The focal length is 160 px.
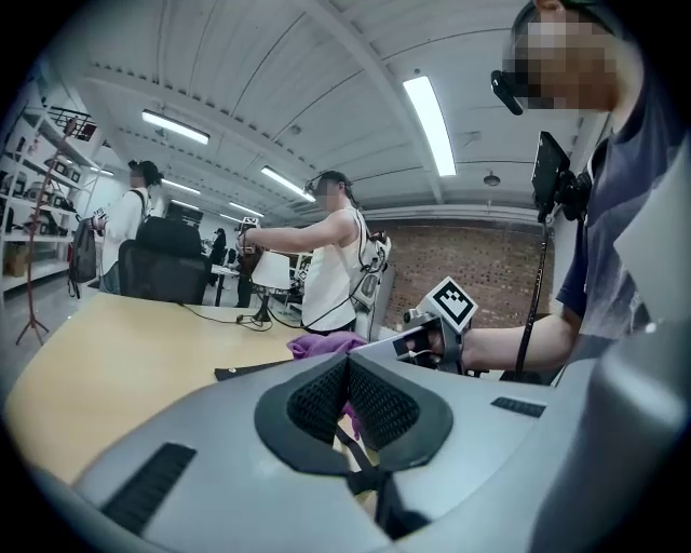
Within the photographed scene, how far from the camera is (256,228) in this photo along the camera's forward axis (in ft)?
2.182

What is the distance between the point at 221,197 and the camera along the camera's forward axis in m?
4.089

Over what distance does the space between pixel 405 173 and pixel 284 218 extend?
12.550 feet

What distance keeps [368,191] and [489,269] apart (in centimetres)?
264.7

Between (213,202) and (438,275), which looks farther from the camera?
(213,202)

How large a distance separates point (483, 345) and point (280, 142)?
10.341 ft

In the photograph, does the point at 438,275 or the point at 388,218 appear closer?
the point at 438,275

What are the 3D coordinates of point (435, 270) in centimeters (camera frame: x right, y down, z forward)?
(156.5, -7.2, 264.7)

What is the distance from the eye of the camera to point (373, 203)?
359.2 centimetres

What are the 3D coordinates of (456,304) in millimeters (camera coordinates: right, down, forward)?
(149, 40, 195)

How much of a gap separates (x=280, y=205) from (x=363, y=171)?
2.939 meters

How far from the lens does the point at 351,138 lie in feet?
6.083

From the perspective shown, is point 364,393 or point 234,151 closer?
point 364,393

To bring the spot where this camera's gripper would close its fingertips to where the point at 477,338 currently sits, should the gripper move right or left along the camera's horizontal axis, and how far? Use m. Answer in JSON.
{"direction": "right", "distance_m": 0.176}

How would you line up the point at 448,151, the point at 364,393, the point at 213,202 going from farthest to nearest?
the point at 213,202, the point at 448,151, the point at 364,393

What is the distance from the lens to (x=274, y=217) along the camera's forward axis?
489.6 cm

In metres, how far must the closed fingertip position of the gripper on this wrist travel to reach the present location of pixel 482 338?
0.199

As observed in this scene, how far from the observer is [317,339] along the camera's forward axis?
223 mm

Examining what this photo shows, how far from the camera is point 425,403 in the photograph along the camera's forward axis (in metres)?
0.052

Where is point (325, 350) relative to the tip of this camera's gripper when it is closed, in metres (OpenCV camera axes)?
(-0.036, 0.049, 0.097)

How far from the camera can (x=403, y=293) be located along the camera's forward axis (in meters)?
2.930

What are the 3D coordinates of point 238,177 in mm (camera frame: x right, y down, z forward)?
(-2641, -2378, 3225)

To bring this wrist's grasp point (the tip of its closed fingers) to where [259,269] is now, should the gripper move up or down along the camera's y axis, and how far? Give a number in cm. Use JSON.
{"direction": "up", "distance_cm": 8.0}

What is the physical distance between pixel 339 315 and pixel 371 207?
347.0 centimetres

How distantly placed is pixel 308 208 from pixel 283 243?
4.089 meters

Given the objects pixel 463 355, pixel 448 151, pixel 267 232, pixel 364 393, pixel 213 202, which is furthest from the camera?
pixel 213 202

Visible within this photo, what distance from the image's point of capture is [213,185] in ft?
11.643
